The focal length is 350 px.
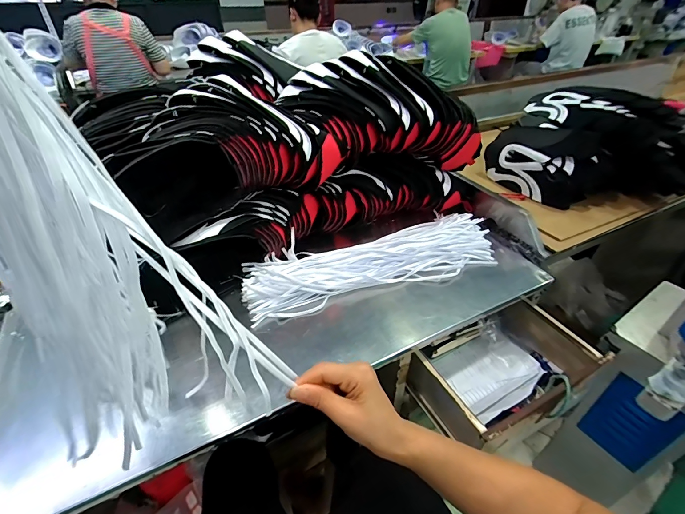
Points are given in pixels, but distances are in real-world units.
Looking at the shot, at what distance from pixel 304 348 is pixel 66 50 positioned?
249.3cm

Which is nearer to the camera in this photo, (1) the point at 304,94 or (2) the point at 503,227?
(1) the point at 304,94

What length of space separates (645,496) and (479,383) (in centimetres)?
86.7

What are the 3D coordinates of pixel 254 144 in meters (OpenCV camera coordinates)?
(-0.155, -0.197, 0.614)

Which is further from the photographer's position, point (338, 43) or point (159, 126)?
point (338, 43)

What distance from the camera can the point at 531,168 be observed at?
91.2 centimetres

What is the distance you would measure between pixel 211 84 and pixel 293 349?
0.47m

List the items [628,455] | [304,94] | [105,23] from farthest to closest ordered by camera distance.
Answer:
[105,23], [628,455], [304,94]

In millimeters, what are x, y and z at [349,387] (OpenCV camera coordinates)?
(7, 125, 335)

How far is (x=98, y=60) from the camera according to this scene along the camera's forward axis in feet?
6.07

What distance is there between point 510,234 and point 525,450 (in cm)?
81.7

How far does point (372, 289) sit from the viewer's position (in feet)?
2.29

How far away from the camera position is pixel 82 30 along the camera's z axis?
70.75 inches

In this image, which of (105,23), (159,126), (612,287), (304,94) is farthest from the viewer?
(105,23)

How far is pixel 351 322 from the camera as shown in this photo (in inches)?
24.40

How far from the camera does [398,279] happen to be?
714mm

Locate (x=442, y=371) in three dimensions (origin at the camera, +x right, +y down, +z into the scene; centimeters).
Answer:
(20.2, 23.2, 70.4)

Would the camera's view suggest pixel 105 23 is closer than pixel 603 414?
No

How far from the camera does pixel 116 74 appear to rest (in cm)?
189.9

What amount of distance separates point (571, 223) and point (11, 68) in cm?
101.9

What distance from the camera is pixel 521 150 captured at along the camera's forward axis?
0.94 metres

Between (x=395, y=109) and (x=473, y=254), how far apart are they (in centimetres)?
35.1

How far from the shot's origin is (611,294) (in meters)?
1.56
